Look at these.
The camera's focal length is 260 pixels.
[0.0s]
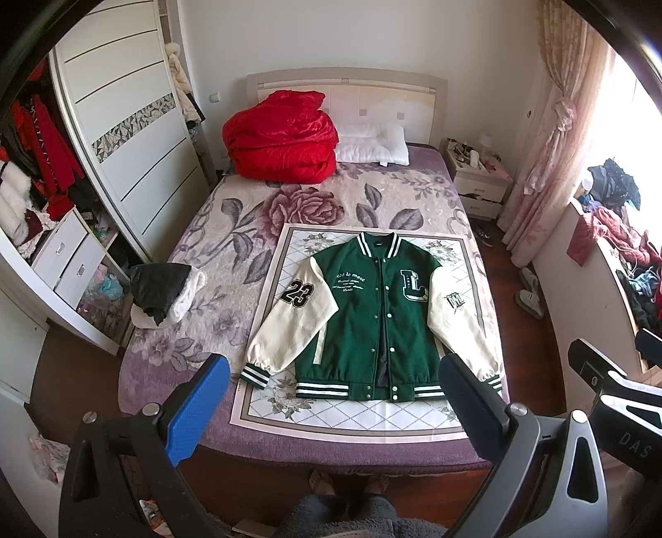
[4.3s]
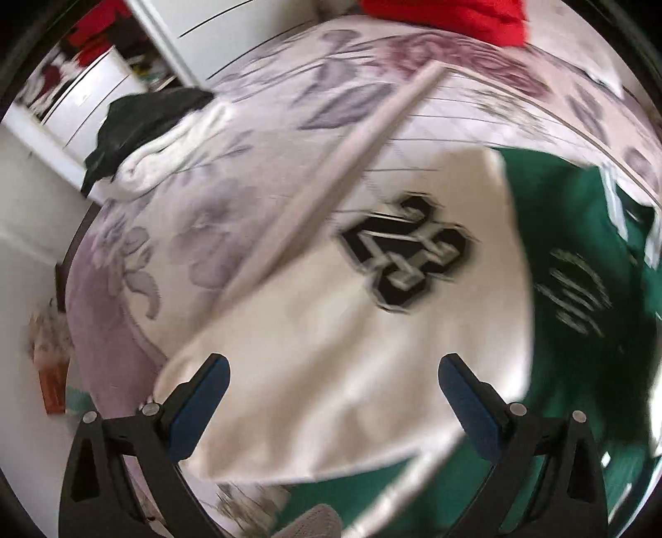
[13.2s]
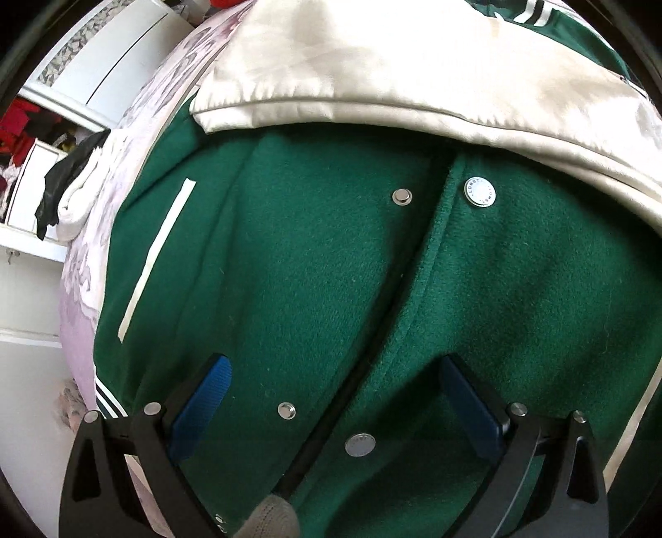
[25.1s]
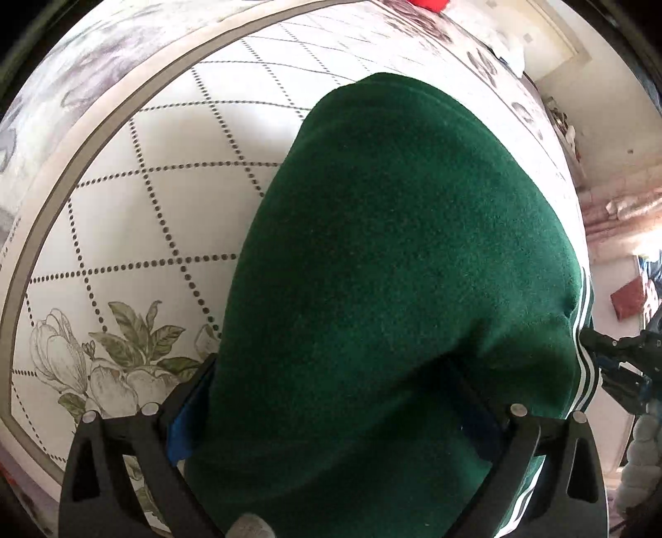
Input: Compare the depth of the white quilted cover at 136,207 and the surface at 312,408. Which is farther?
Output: white quilted cover at 136,207
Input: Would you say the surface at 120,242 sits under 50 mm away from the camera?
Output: no
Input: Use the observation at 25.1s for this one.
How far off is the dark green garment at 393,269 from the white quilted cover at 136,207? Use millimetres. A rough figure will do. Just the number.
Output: 125
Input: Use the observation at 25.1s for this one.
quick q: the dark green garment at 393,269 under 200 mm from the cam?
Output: yes
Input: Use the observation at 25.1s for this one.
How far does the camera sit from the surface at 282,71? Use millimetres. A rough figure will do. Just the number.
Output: 149
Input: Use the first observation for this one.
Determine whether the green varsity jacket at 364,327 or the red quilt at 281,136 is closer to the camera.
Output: green varsity jacket
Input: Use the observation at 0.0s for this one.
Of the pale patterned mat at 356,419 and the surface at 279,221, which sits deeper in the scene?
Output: surface at 279,221
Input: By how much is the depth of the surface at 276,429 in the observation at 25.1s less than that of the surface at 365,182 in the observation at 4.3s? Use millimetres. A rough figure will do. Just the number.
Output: 217
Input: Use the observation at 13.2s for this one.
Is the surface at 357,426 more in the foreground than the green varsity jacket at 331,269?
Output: yes
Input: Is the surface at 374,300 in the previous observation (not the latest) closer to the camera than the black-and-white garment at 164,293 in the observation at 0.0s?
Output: yes
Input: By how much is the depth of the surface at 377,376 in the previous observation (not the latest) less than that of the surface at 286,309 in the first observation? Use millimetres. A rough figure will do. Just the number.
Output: 838
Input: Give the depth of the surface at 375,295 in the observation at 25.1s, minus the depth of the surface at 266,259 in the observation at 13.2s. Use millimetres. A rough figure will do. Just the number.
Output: -71
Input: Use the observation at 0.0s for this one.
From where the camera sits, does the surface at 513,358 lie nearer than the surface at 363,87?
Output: yes
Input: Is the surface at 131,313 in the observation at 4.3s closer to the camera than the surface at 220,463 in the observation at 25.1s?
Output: no
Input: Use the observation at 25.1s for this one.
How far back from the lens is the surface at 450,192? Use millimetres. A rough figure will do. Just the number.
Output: 76
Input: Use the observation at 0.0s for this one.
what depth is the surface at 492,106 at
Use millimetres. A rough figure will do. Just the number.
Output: 1396
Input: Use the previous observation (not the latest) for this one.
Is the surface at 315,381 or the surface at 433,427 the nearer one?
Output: surface at 433,427
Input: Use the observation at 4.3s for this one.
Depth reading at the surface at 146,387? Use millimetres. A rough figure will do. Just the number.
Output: 247
